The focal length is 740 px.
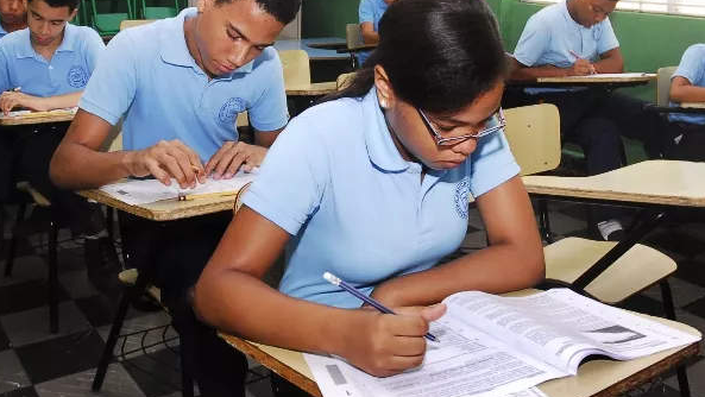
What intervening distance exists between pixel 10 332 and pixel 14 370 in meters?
0.30

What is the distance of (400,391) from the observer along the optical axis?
86 centimetres

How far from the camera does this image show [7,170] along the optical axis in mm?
2881

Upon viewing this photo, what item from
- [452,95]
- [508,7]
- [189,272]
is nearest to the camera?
[452,95]

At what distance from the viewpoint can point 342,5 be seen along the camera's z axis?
23.5ft

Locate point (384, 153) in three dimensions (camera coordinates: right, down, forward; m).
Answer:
(0.05, -0.07, 1.14)

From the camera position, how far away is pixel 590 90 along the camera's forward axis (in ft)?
12.5

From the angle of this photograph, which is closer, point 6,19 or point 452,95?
point 452,95

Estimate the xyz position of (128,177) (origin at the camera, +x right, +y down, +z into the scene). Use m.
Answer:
(-0.57, -0.05, 1.88)

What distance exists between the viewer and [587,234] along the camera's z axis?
3.56 meters

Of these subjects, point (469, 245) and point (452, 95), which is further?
point (469, 245)

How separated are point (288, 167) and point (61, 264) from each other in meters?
2.51

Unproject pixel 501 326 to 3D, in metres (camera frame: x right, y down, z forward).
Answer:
(0.20, 0.17, 1.00)

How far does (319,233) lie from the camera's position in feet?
3.82

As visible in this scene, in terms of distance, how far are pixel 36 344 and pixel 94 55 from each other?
4.13 ft

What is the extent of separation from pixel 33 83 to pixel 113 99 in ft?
4.64

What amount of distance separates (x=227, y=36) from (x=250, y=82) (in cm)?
31

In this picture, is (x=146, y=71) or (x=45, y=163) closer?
(x=146, y=71)

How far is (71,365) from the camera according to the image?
7.82 feet

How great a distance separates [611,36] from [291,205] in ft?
12.0

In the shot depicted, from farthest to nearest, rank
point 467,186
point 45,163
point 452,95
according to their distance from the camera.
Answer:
1. point 45,163
2. point 467,186
3. point 452,95

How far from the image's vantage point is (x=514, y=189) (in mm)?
1297

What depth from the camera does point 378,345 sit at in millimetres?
882
